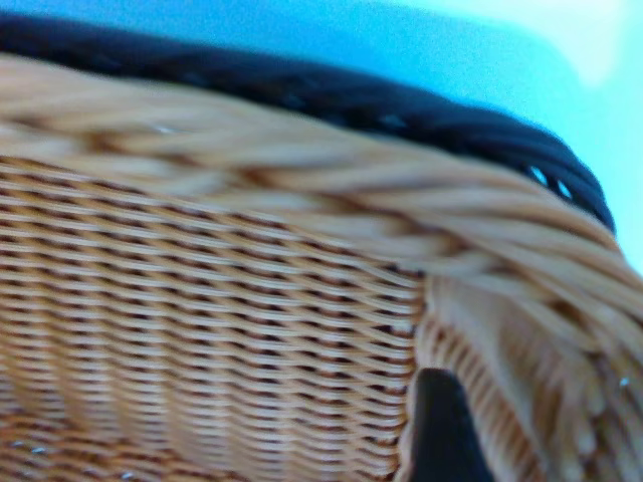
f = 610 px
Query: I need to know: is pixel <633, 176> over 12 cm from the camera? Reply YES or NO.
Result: YES.
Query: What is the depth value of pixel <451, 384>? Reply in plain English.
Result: In camera coordinates, pixel <451, 384> has a depth of 11.4 cm.
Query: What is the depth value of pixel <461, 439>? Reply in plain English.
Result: In camera coordinates, pixel <461, 439> has a depth of 9.8 cm.
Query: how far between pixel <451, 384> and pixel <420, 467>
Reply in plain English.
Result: The estimated distance from pixel <420, 467> to pixel <451, 384> is 2.7 cm.
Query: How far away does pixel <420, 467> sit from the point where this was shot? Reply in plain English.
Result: The photo places pixel <420, 467> at a depth of 9.0 cm.
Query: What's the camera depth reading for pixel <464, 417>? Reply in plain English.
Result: Pixel <464, 417> lies at roughly 10.2 cm from the camera.
